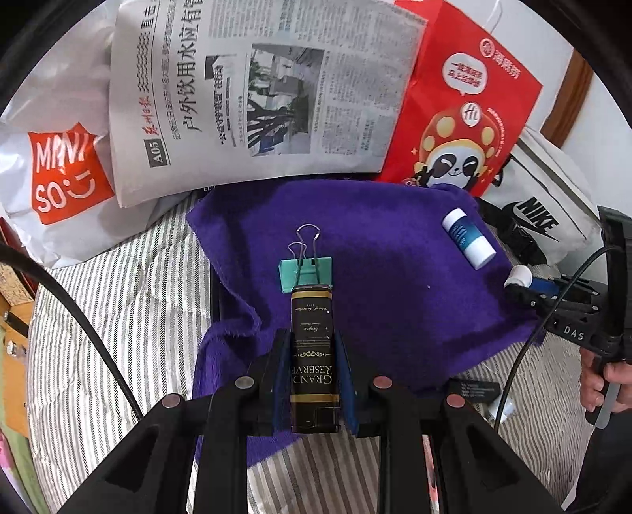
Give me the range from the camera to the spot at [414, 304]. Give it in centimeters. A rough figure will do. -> 21
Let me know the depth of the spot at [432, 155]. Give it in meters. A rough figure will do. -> 0.25
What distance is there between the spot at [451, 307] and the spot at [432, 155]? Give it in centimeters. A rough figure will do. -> 18
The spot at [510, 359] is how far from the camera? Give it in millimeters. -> 193
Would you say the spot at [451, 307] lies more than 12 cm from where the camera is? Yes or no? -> yes
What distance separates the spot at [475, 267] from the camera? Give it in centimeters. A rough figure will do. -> 24
